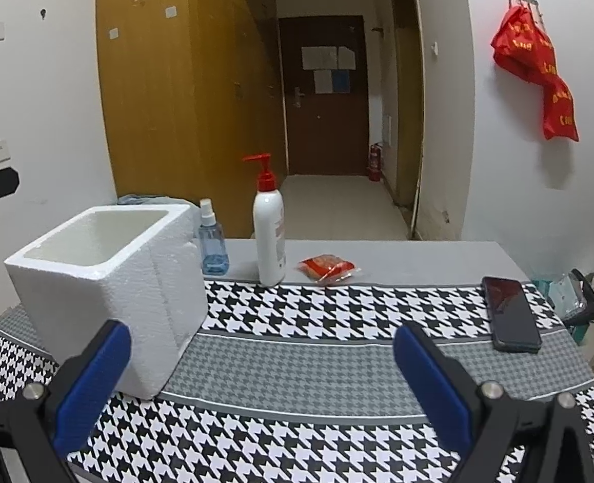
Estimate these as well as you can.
The camera is separated from the point at 125,335 by 9.8 cm.
Relative to the camera, the point at 390,223 sits at a depth of 260.3 cm.
A straight line from the point at 204,262 to the point at 125,335 would be 43.2 cm long.
